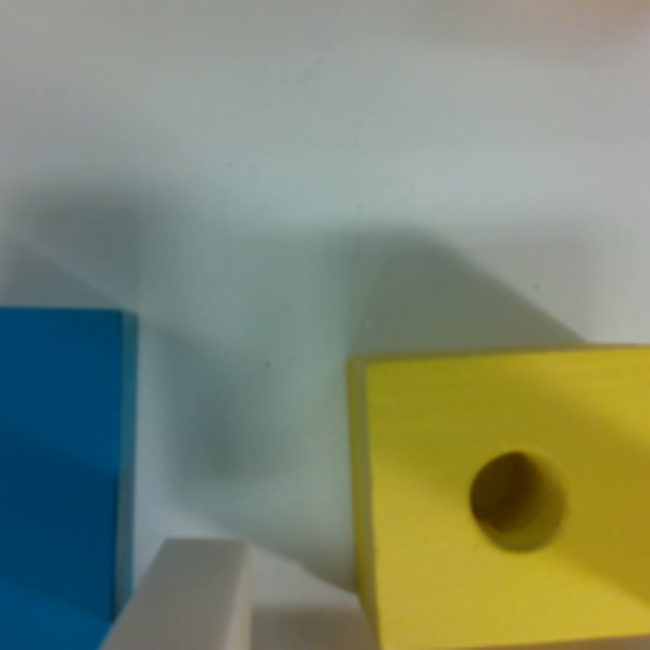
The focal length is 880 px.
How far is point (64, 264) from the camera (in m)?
0.174
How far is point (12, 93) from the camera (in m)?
0.173
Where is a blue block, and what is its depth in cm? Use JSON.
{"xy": [38, 379], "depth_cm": 14.6}
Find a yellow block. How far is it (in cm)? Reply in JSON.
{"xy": [511, 468], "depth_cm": 16.9}
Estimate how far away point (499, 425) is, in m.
0.147
